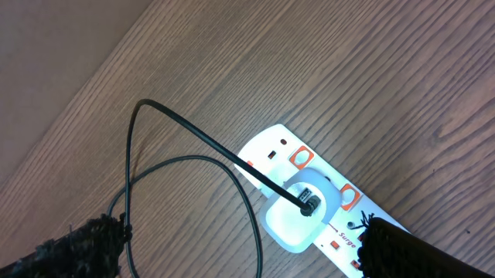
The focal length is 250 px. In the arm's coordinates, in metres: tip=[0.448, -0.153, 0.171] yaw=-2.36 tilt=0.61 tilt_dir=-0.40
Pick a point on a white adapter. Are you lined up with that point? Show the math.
White adapter: at (291, 226)
Where the gripper would land if it went straight down: (283, 198)
Gap right in the image ≈ 0.006 m
Gap up in the image ≈ -0.023 m
Image right, in the arm's axes = (cos(yaw), sin(yaw)) = (cos(-2.36), sin(-2.36)) = (-0.710, -0.704)
Image up, in the arm's axes = (-sin(yaw), cos(yaw)) = (0.704, -0.710)
Move = gap right * image right + gap up * image up = 0.006 * (-0.710, -0.704) + (-0.023) * (0.704, -0.710) = (-0.020, 0.012) m
Goal = tip + move = (0.448, -0.153) + (-0.020, 0.012) = (0.428, -0.141) m
Length of the move = sqrt((-0.020)^2 + 0.012^2) = 0.023 m
Lined up (within 0.02 m)? 0.023 >= 0.02, so no
